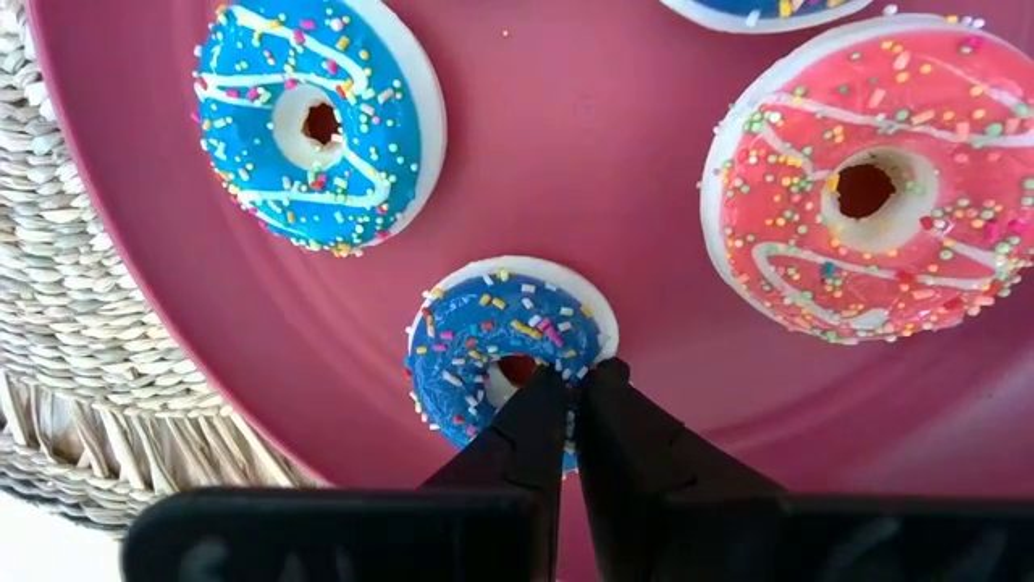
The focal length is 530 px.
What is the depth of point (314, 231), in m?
0.10
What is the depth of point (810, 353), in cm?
10.3
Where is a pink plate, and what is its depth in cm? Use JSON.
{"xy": [614, 178], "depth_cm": 9.6}
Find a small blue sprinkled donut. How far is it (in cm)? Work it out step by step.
Position in the image: (461, 350)
Opposite edges: (414, 385), (590, 283)
Size in the image = √((590 - 414)² + (385 - 283)²) = 203 px
Real size ≈ 4.3 cm
Depth = focal length × real size / size in the image = 530 × 4.3 / 203 = 11.2 cm
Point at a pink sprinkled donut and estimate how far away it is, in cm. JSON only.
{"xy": [866, 193], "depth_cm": 7.9}
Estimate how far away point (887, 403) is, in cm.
9.8
